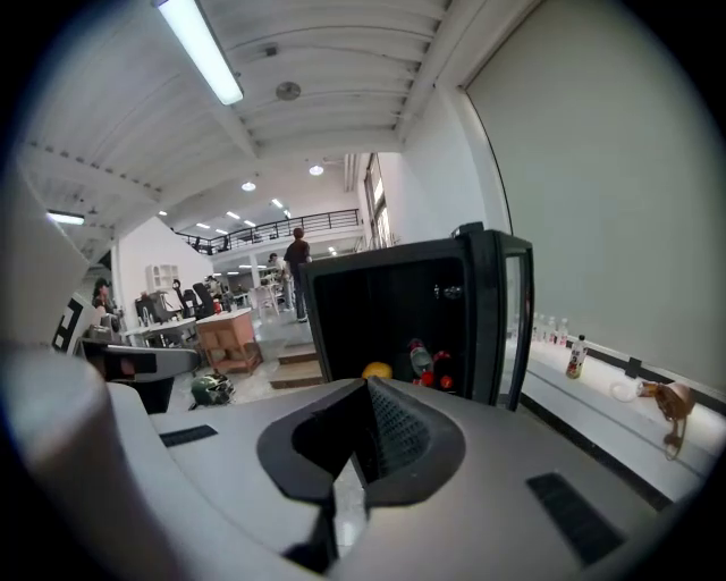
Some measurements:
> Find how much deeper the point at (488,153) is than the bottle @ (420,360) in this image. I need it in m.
About 0.445 m.
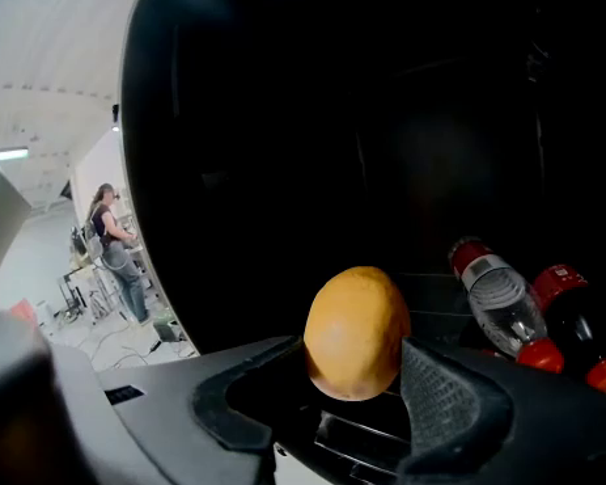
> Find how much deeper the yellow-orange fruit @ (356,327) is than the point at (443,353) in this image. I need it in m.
About 0.028 m.
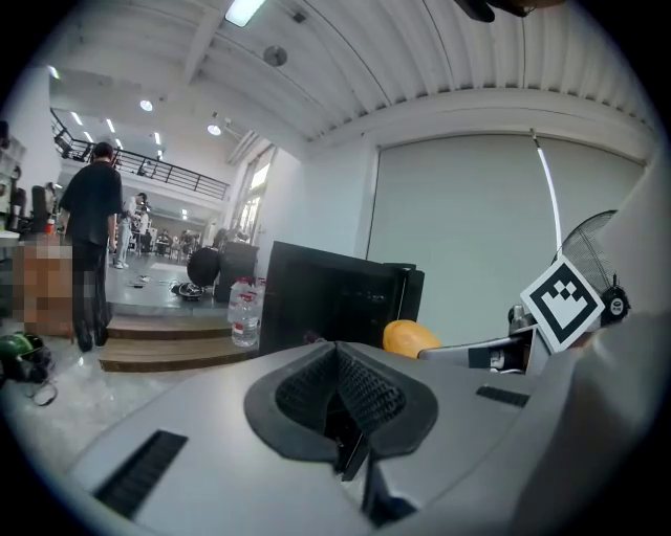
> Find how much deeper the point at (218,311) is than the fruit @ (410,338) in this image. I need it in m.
About 1.534 m.
